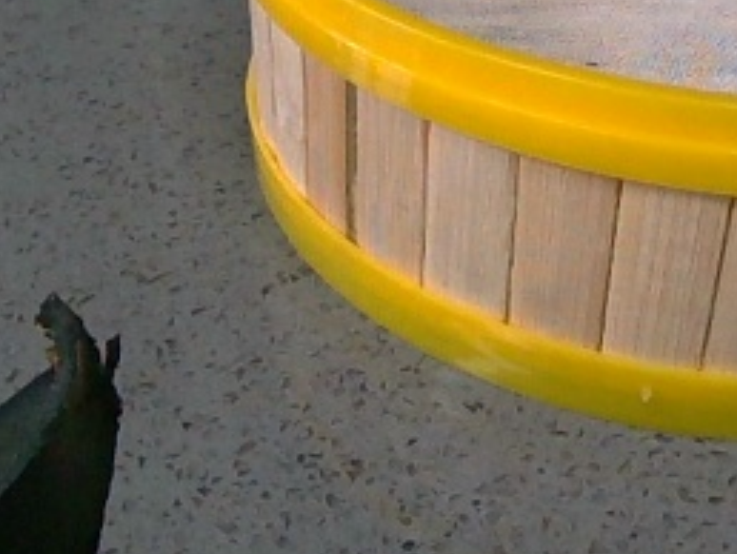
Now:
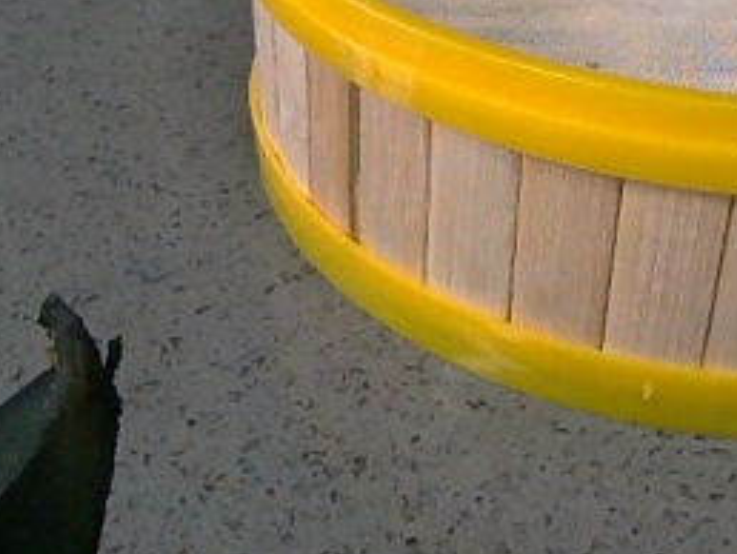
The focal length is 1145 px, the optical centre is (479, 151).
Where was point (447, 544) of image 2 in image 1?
[443, 547]
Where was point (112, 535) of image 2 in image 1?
[108, 538]
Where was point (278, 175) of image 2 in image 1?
[275, 175]
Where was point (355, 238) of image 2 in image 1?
[352, 238]
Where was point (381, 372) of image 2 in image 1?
[378, 374]
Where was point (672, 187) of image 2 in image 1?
[671, 187]
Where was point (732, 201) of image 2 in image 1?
[732, 202]
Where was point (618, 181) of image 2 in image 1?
[616, 182]
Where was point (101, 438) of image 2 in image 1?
on the gripper
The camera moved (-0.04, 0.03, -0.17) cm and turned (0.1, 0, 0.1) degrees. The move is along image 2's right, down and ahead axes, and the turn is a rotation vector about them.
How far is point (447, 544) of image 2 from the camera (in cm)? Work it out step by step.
In image 1: (443, 547)
Lens distortion: small
With the camera's turn undone = (443, 547) rotated by (-0.1, 0, -0.1) degrees = (444, 549)
Disparity in y = 549 - 544 = 5 px, too small to triangulate
Depth by eye ≈ 18.4 cm
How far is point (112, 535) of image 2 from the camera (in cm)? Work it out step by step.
In image 1: (108, 538)
Lens distortion: small
With the camera's turn undone = (108, 538) rotated by (-0.1, 0, -0.1) degrees = (108, 541)
Disparity in y = 541 - 535 = 6 px, too small to triangulate
Depth by eye ≈ 18.2 cm
